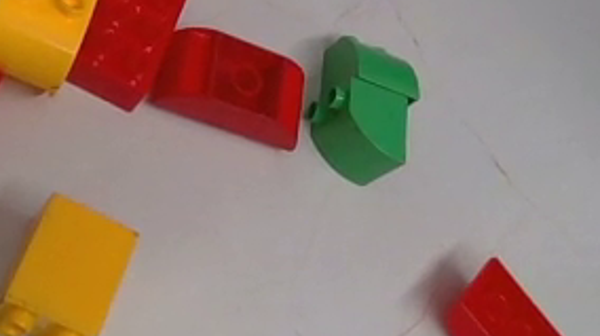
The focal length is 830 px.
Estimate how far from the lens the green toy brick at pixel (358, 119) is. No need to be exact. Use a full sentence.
Seen from the camera, the green toy brick at pixel (358, 119) lies at a depth of 337 mm.
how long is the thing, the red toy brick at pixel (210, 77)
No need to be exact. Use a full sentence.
In the real world, the longest dimension of the red toy brick at pixel (210, 77) is about 58 mm.
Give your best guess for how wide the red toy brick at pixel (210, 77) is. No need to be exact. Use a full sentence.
The red toy brick at pixel (210, 77) is roughly 37 mm across.
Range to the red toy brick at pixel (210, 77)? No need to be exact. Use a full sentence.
The red toy brick at pixel (210, 77) has a depth from the camera of 321 mm.
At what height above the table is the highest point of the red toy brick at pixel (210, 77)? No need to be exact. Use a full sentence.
Measured up from the table, the highest point of the red toy brick at pixel (210, 77) is at 23 mm.
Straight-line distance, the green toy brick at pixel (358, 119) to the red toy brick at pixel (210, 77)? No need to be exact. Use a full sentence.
The actual distance between the green toy brick at pixel (358, 119) and the red toy brick at pixel (210, 77) is close to 63 mm.
